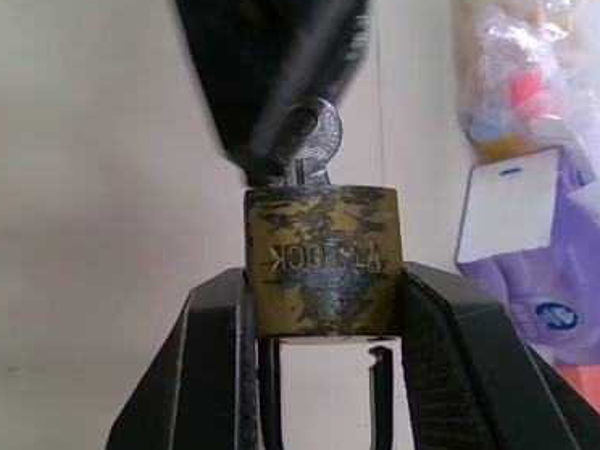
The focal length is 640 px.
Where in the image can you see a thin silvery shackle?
(325,425)

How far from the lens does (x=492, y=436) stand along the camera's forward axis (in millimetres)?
61

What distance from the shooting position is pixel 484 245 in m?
0.37

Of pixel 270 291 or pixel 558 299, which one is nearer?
pixel 270 291

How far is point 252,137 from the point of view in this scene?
97 millimetres

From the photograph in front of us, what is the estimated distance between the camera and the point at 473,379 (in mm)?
67

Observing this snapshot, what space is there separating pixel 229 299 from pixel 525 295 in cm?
32.3

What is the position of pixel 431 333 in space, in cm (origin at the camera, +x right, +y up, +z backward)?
(1.6, -1.4, -8.0)

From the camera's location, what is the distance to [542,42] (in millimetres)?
446

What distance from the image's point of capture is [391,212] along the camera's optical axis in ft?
0.32

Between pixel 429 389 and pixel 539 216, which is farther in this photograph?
pixel 539 216

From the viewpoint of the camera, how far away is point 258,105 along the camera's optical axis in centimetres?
9.4

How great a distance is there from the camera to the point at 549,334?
38.8 centimetres

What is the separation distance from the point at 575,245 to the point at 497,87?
11.2 centimetres

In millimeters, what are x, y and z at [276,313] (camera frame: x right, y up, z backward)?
(-4, -13, -93)

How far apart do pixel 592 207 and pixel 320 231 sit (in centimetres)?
33.1
